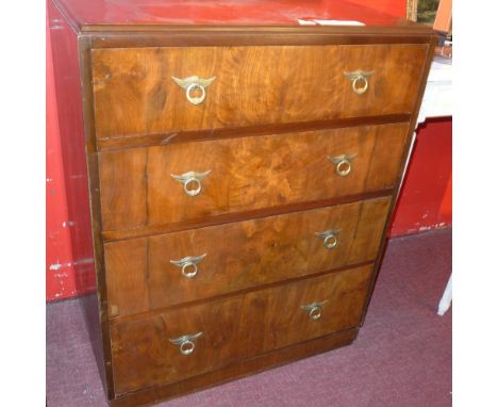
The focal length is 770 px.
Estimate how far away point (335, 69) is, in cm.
171.4
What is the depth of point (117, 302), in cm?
177.9
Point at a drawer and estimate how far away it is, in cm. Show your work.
Location: (248, 86)
Endpoints: (95, 93), (420, 77)
Span in pixels = sqrt((420 - 95)^2 + (93 - 77)^2) = 325 px
Physical span: about 69.5 cm
Distance from the camera = focal length * physical span / span in pixels = 770 * 69.5 / 325 = 164.7 cm
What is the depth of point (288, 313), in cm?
207.4
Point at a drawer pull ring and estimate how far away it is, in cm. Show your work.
Location: (194, 86)
Endpoints: (171, 78), (204, 90)
Span in pixels = sqrt((204 - 171)^2 + (90 - 78)^2) = 35 px
Physical span: about 7.2 cm
Distance from the camera = focal length * physical span / span in pixels = 770 * 7.2 / 35 = 158.4 cm
